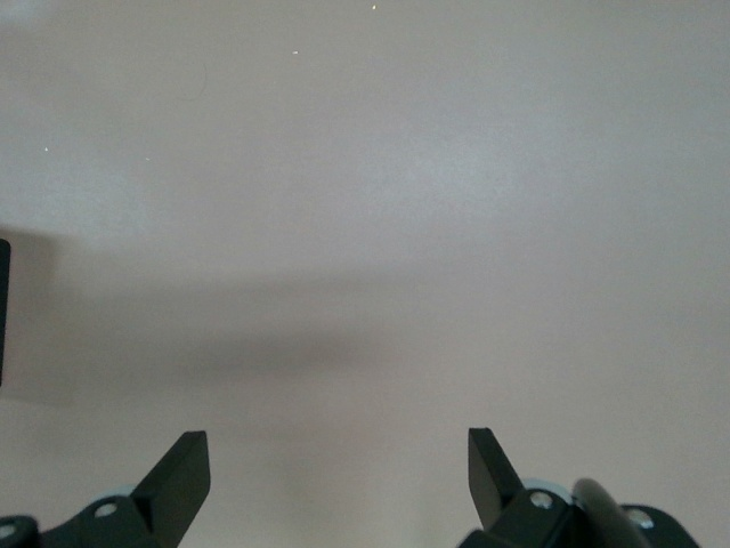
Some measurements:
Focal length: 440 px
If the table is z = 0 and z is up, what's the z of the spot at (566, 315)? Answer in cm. 0.0 centimetres
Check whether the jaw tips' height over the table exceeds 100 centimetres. no
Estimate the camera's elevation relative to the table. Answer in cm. 59.2 centimetres
